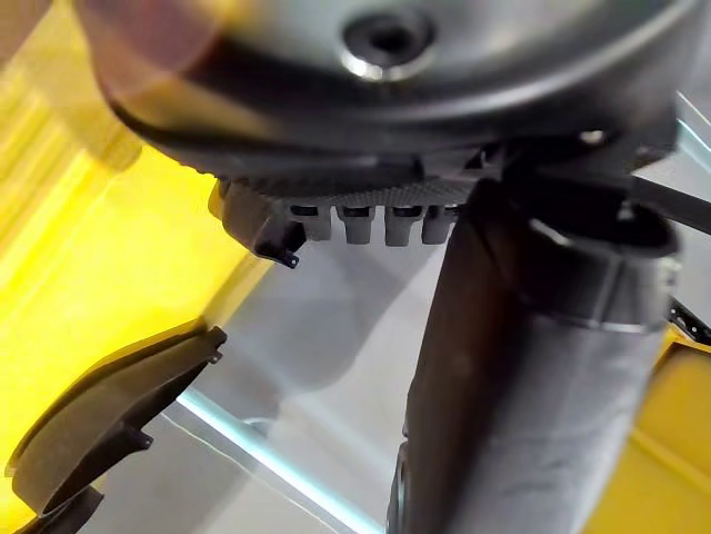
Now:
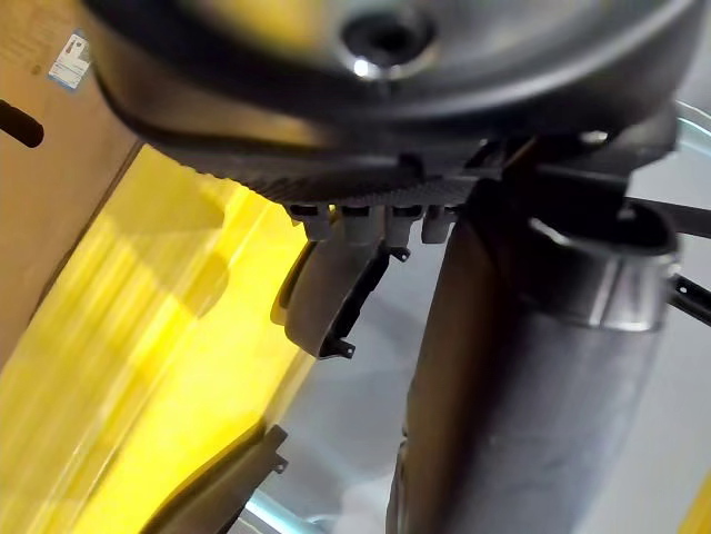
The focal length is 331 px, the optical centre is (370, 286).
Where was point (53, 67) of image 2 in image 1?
out of view
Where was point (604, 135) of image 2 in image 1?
on the gripper
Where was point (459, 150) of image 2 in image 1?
on the gripper
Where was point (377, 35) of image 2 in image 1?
on the gripper
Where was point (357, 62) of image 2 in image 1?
moved
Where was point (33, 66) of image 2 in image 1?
out of view
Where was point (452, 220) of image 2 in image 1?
on the gripper
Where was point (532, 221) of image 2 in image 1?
on the gripper
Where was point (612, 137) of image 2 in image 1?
on the gripper
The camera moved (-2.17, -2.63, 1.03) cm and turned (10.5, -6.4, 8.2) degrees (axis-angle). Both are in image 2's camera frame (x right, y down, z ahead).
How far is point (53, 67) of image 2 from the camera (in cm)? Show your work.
In image 1: out of view, so can't triangulate
Estimated depth ≈ 32.7 cm
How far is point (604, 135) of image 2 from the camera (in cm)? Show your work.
In image 1: it moves with the camera, so can't triangulate
Estimated depth ≈ 5.0 cm
